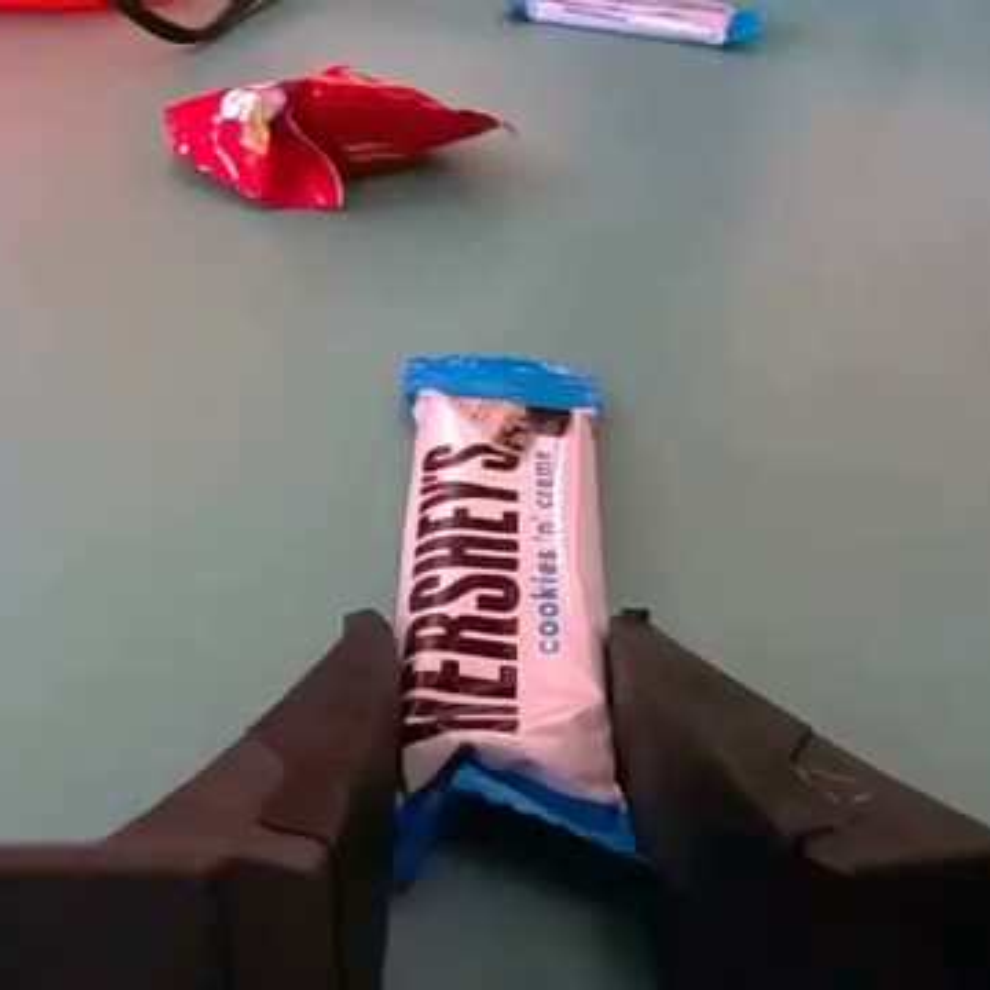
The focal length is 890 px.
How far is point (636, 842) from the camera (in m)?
0.086
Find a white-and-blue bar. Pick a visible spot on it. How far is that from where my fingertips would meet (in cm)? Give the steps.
Where the fingertips would meet: at (505, 660), depth ≈ 11.0 cm
White-and-blue bar: at (504, 620), depth ≈ 9.8 cm
Forward = object depth - fingertip depth = 9.8 - 11.0 = -1.2 cm
Right of the fingertips ≈ -0.1 cm
Down from the fingertips ≈ -0.6 cm
Straight-line distance = sqrt(forward^2 + right^2 + down^2) = sqrt((-1.2)^2 + (-0.1)^2 + (-0.6)^2) = 1.3 cm
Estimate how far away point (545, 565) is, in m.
0.103
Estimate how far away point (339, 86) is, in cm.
17.9
